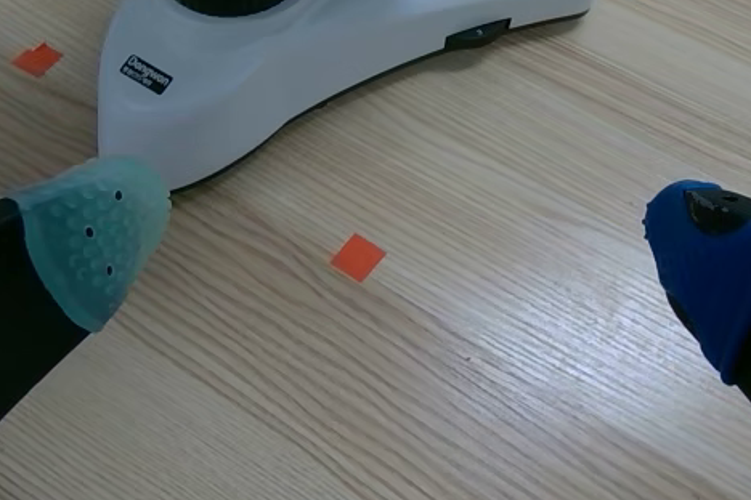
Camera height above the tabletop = 284 millimeters
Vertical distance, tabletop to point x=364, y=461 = 0 millimeters
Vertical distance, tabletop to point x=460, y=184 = 0 millimeters
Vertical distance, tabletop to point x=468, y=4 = 42 millimeters
